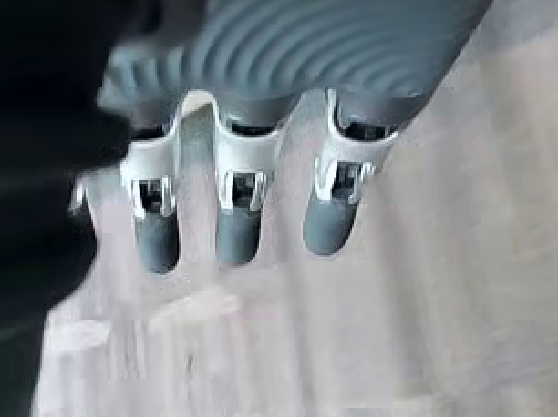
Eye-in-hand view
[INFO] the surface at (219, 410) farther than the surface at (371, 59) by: 56.2 cm
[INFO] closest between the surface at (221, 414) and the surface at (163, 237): The surface at (163, 237)
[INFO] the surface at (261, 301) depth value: 68.8 cm
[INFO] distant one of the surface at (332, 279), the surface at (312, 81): The surface at (332, 279)
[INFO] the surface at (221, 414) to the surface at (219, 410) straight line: 0.5 cm
